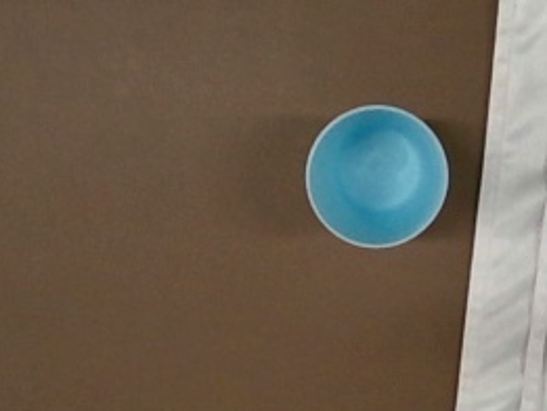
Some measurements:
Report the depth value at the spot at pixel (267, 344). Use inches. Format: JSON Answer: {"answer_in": 21.2}
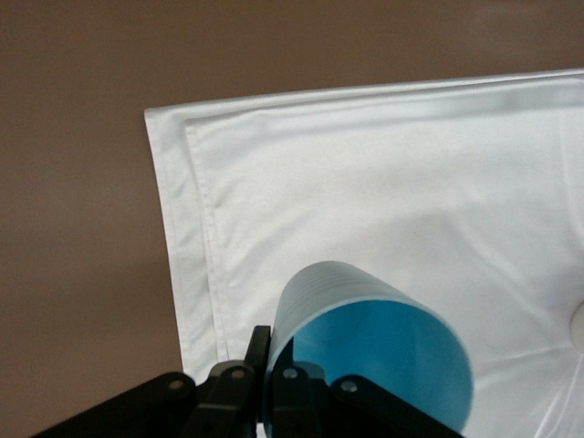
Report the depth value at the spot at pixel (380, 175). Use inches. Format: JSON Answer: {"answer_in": 16.2}
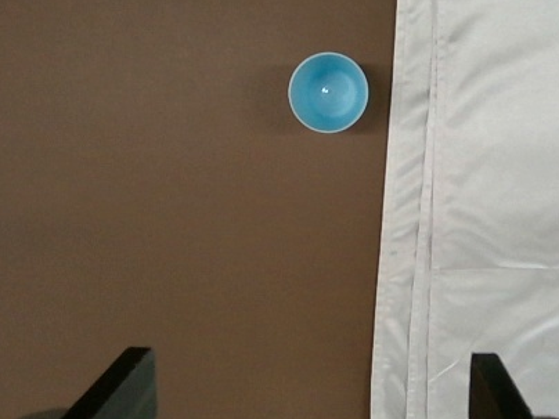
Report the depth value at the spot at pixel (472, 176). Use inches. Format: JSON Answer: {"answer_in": 22.8}
